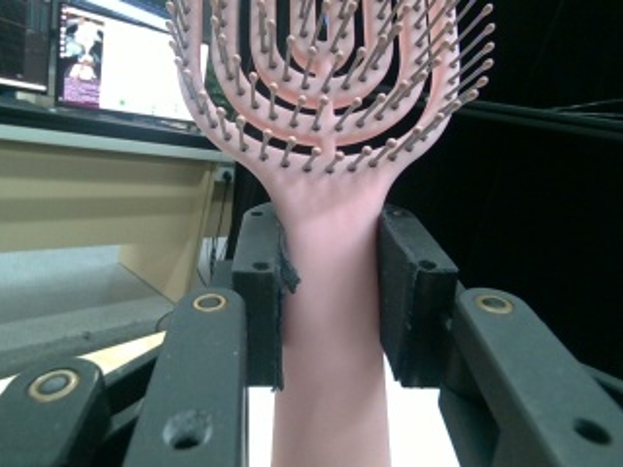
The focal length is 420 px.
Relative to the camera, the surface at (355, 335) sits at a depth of 9.2 cm.
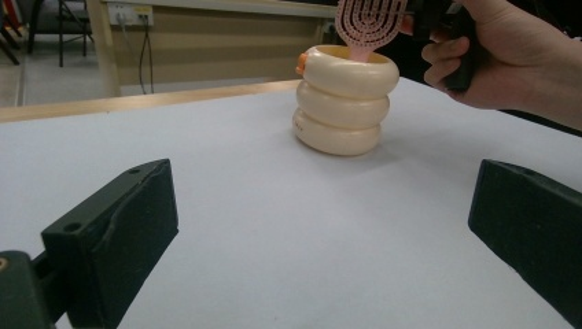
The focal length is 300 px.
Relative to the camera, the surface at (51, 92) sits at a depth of 207.6 cm.
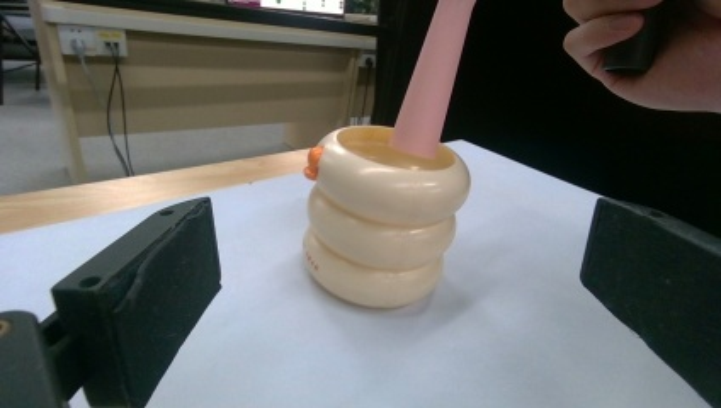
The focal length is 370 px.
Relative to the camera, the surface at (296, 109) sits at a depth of 175.6 cm.
